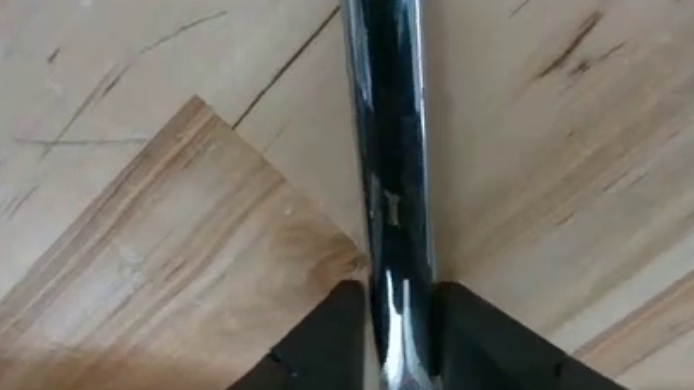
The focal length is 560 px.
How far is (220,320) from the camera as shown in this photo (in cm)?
11.3

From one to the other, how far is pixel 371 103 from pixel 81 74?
49 mm

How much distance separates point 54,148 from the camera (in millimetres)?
98

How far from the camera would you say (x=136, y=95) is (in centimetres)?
9.5

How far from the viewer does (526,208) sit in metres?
0.104

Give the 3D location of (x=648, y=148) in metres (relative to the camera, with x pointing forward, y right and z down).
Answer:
(0.100, 0.055, -0.008)

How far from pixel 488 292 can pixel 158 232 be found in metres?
0.066

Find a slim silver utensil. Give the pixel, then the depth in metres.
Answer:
[378,102], 0.091 metres

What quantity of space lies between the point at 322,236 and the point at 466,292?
0.029 metres

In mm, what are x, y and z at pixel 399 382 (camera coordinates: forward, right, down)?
(106, 10, 36)

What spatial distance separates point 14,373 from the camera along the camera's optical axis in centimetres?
11.7

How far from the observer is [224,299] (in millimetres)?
111

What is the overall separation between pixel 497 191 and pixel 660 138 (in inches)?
1.19

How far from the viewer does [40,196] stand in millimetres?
102

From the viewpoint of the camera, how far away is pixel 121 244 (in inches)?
4.18
